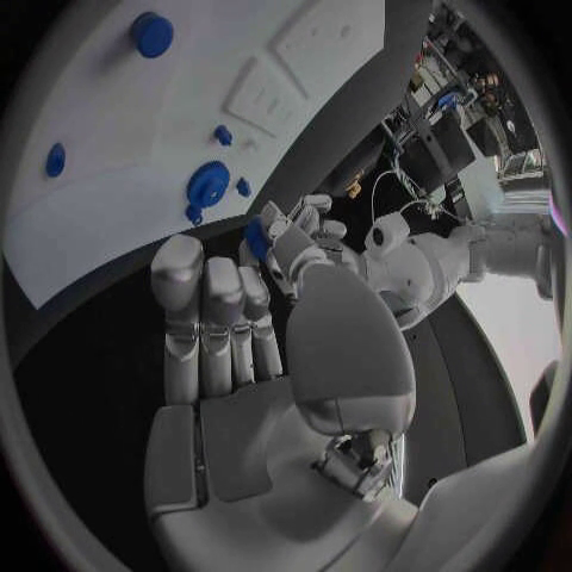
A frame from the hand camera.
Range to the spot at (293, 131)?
About 22 centimetres

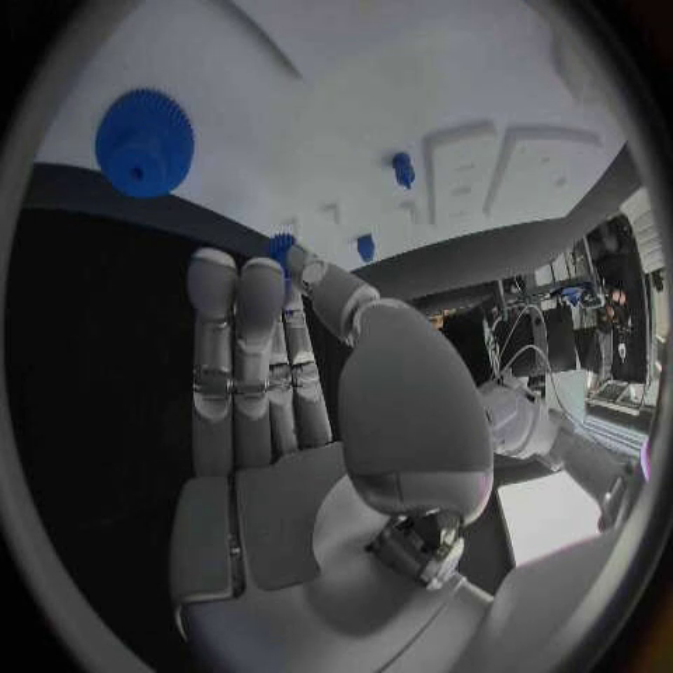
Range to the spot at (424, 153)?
About 10 centimetres

